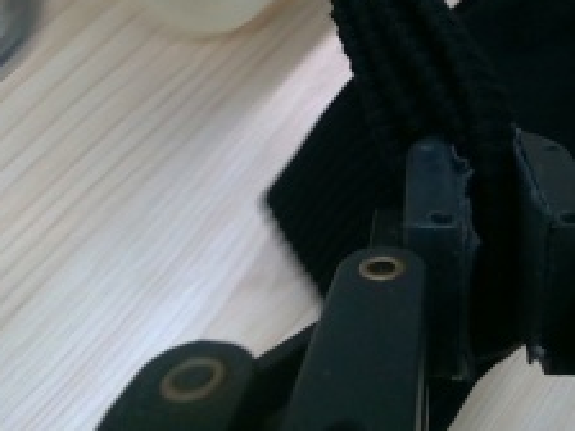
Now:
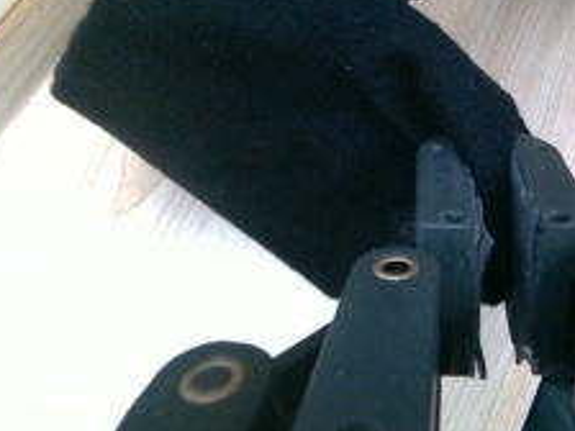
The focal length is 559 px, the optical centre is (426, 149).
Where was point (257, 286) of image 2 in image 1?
hidden
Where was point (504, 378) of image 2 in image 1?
out of view
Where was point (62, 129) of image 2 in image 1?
hidden
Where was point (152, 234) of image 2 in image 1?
hidden
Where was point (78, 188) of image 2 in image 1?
hidden
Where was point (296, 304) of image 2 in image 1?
hidden
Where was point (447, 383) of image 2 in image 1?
out of view
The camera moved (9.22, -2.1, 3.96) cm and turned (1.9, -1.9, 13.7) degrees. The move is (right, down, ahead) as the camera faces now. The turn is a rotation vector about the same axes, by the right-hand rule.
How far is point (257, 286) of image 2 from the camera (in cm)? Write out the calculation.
Match in image 1: hidden, so can't triangulate
Depth by eye ≈ 15.9 cm
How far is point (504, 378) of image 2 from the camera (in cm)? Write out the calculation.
Match in image 1: out of view, so can't triangulate
Depth by eye ≈ 15.4 cm
